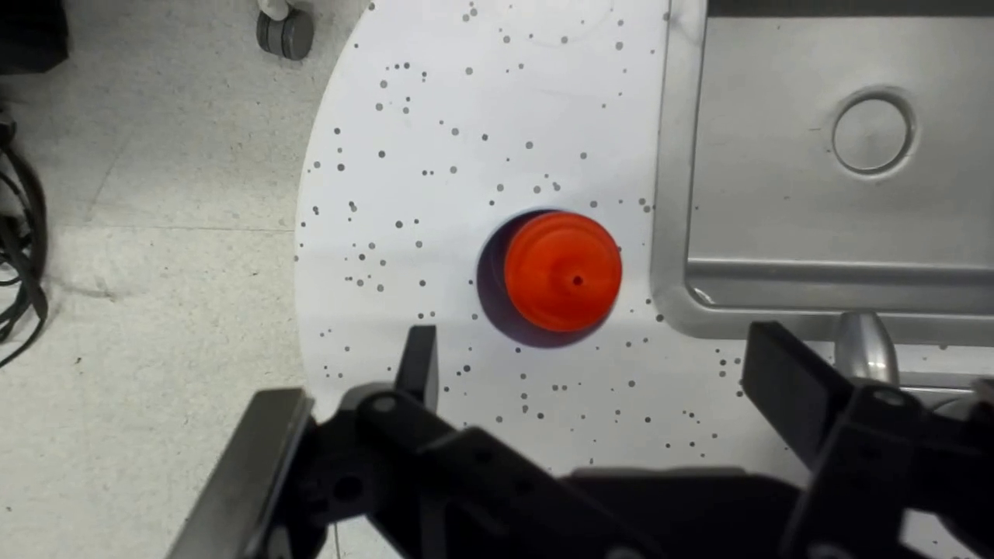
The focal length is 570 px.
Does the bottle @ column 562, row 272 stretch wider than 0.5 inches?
Yes

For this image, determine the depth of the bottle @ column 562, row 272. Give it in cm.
15.5 centimetres

